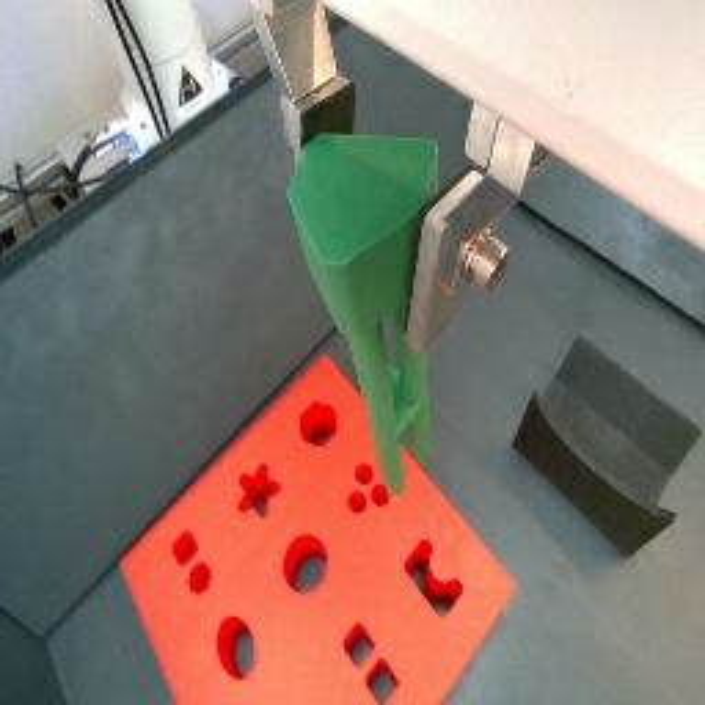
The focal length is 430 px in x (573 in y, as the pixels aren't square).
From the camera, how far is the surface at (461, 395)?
0.459 meters.
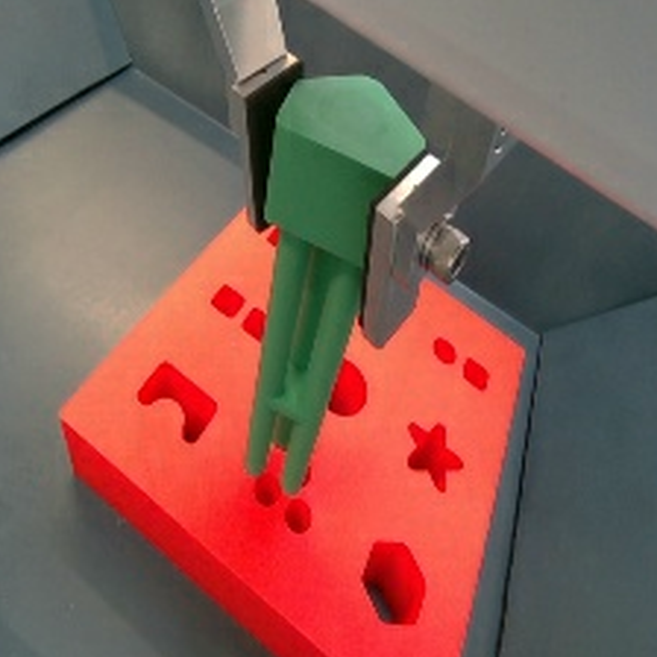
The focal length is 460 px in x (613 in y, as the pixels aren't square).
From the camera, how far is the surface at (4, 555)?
0.241 meters.
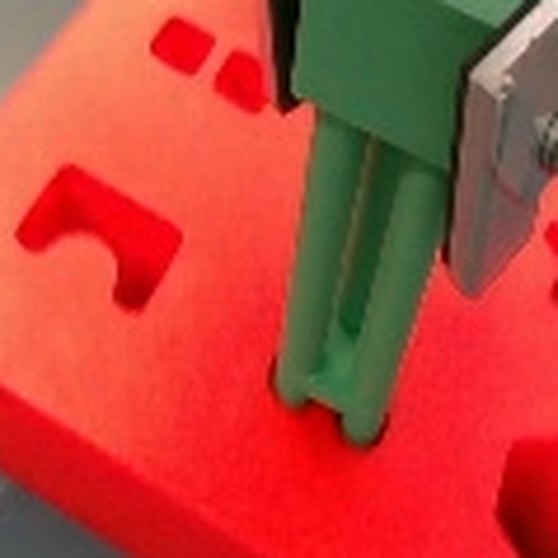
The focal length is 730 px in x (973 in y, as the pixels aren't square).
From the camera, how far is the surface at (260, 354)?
0.206 meters.
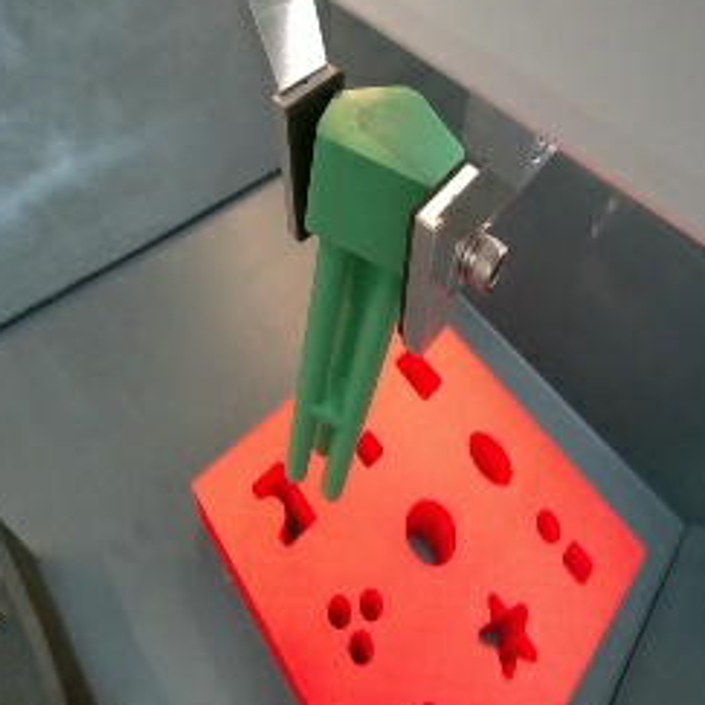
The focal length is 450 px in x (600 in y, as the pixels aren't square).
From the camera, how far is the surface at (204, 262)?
0.464 meters.
